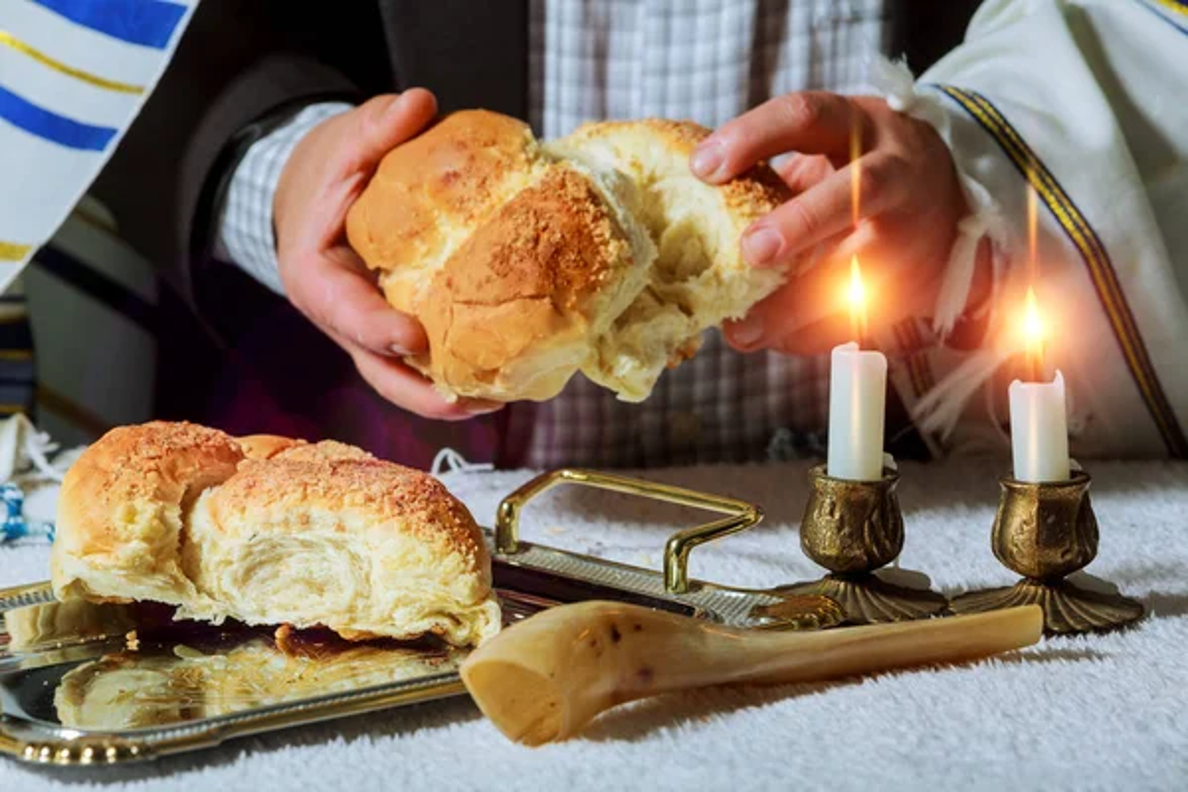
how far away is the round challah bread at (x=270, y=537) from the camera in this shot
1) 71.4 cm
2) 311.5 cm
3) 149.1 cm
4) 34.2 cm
1
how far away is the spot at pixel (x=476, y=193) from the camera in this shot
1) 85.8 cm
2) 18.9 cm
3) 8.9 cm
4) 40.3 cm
1
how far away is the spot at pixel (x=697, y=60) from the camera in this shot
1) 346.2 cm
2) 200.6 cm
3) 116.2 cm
3
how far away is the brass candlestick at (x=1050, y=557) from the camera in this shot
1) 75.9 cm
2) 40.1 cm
1
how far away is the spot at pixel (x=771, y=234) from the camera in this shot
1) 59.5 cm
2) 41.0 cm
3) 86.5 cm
3
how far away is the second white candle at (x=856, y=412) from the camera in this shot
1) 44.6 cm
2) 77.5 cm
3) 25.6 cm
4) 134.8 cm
2
